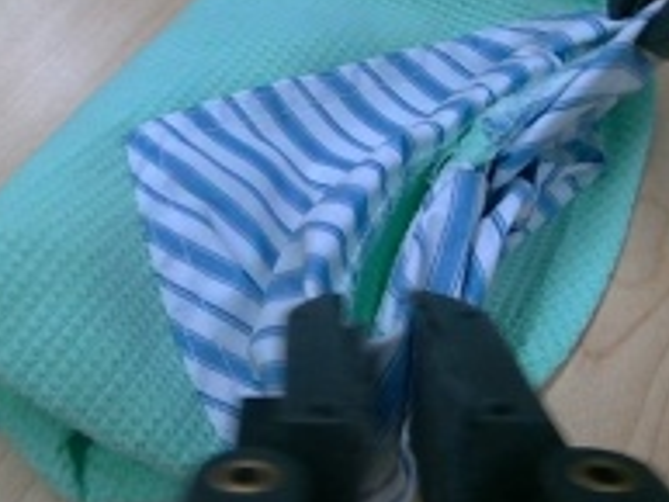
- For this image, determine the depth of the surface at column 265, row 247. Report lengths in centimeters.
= 14.5
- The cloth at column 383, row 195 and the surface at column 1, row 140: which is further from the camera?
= surface at column 1, row 140
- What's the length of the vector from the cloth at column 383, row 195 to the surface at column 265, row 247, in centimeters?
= 2.5
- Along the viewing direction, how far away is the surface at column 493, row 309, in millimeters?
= 153
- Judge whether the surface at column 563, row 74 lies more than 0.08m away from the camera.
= Yep.
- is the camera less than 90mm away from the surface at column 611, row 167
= Nope.
